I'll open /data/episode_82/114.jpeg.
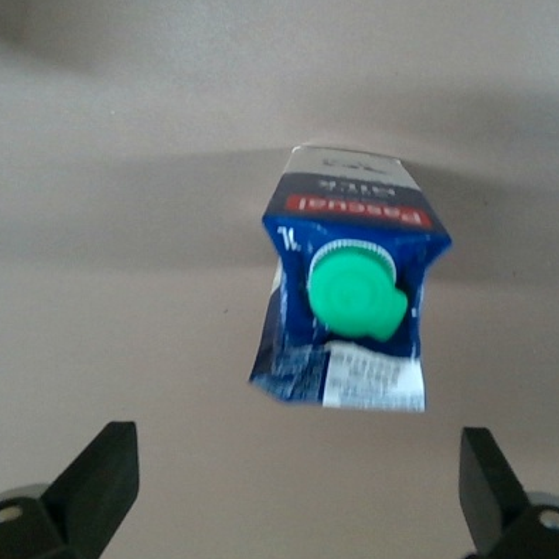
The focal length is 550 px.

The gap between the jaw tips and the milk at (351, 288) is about 6 centimeters.
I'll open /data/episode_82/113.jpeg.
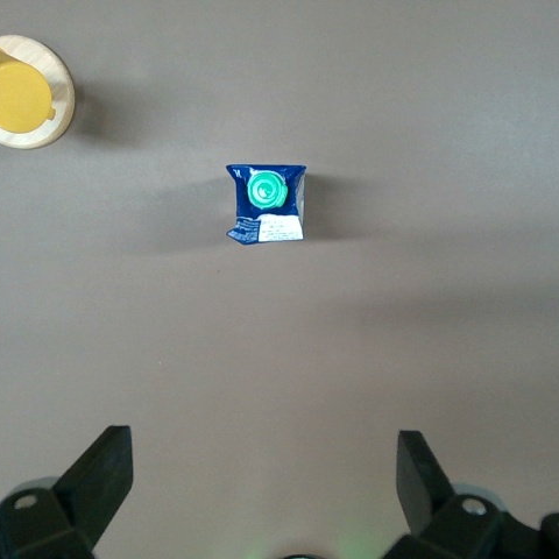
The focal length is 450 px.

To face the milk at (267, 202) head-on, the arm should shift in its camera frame up.
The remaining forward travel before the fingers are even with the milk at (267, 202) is 23 centimeters.
